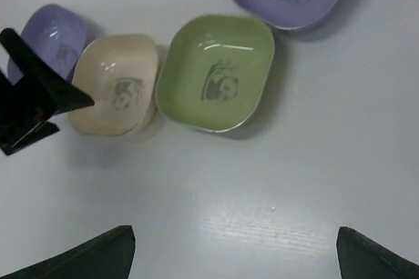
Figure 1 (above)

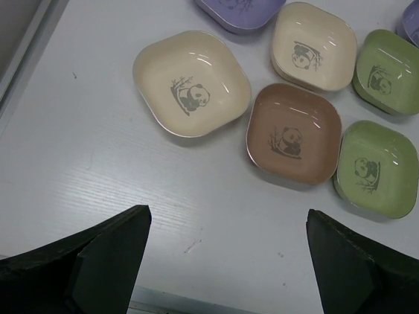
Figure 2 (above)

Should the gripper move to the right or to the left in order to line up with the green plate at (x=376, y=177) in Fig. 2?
right
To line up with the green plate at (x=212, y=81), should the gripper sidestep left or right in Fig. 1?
left
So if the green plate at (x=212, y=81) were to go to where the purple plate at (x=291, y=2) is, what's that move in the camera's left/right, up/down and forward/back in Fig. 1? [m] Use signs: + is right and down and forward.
0.099, -0.093, -0.022
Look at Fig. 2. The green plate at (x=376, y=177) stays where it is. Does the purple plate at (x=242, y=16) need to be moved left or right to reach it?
right
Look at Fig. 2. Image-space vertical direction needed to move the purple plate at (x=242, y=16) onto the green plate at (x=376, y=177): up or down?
down
